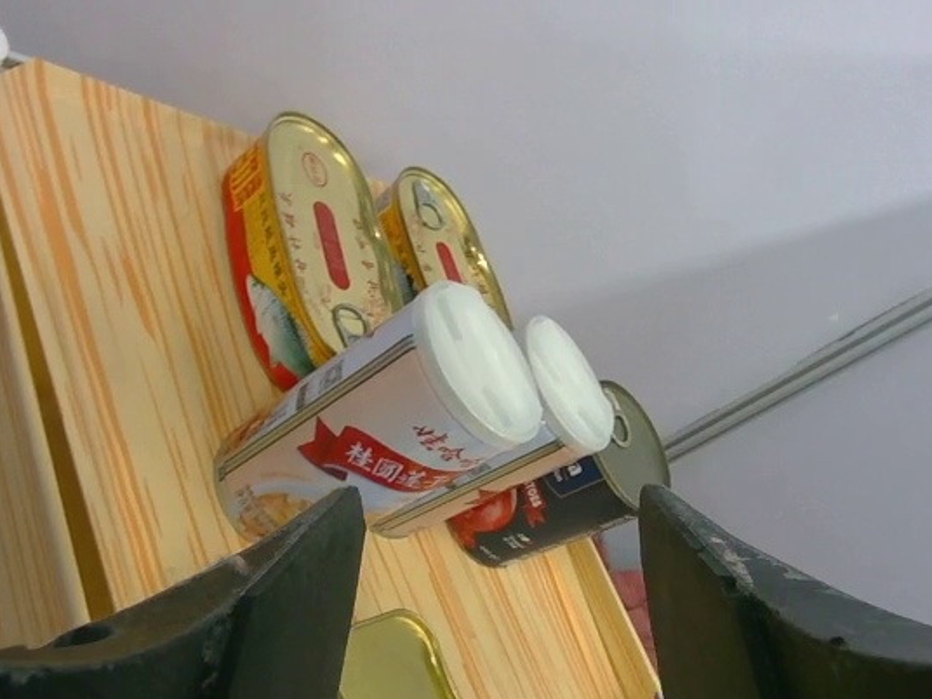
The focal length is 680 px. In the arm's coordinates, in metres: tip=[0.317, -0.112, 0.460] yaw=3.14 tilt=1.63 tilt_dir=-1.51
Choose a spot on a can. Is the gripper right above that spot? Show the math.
Can: pixel (306, 240)
Spot straight below the gripper: (187, 692)
Offset right in the picture: about -0.028 m, after correcting for the viewing angle (in raw pixels, the point is right of the landing spot)
Offset up in the picture: about 0.196 m
Picture right, in the arm's axes = (cos(yaw), sin(yaw)) = (cos(3.14), sin(3.14)) = (-1.000, 0.002)
Picture up, in the arm's axes = (-sin(yaw), cos(yaw)) = (-0.002, -1.000)
Move = offset right * picture right + offset up * picture up = -0.028 * (-1.000, 0.002) + 0.196 * (-0.002, -1.000) = (0.028, -0.196) m
Target = tip + move = (0.317, -0.112) + (0.028, -0.196) = (0.345, -0.308) m
Length of the move = sqrt(0.028^2 + (-0.196)^2) = 0.198 m
Lined up (within 0.02 m)? 0.198 >= 0.02, so no
